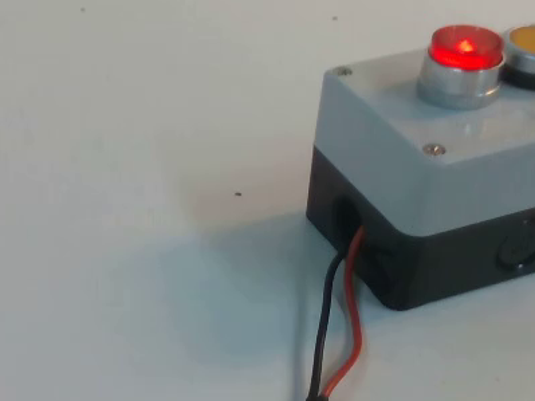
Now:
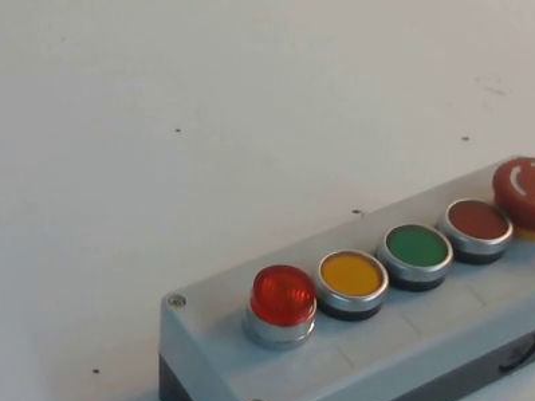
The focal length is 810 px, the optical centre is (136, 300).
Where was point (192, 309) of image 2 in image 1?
[360, 77]
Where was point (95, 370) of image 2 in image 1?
[237, 193]
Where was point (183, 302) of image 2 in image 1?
[349, 72]
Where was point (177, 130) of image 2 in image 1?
[333, 20]
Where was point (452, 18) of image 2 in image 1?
out of view
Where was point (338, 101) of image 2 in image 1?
[508, 3]
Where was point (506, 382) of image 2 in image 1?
out of view
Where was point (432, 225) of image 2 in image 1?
out of view
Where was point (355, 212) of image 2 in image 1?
hidden
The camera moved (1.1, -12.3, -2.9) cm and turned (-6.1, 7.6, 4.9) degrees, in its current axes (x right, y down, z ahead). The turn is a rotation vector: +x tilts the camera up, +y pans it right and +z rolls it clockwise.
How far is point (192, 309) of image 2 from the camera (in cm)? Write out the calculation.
Match in image 1: (360, 77)
Lens distortion: small
Corrected for the turn = (360, 77) rotated by (6.1, -7.6, -4.9) degrees = (230, -26)
Shift in y = -26 − 309 = -335 px
Pixels from centre = -26 − 300 = -326 px
Depth = (focal length × move down − pixels from centre × move ahead) ÷ shift = (810 × (-12.3) − (-326) × (-2.9)) ÷ (-335) = (-9963 − 945.4) ÷ (-335) = -10908.4 ÷ (-335) = 32.6 cm
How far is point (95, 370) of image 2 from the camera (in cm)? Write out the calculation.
Match in image 1: (237, 193)
Lens distortion: small
Corrected for the turn = (237, 193) rotated by (6.1, -7.6, -4.9) degrees = (117, 101)
Shift in y = 101 − 370 = -269 px
Pixels from centre = 101 − 300 = -199 px
Depth = (focal length × move down − pixels from centre × move ahead) ÷ shift = (810 × (-12.3) − (-199) × (-2.9)) ÷ (-269) = (-9963 − 577.1) ÷ (-269) = -10540.1 ÷ (-269) = 39.2 cm
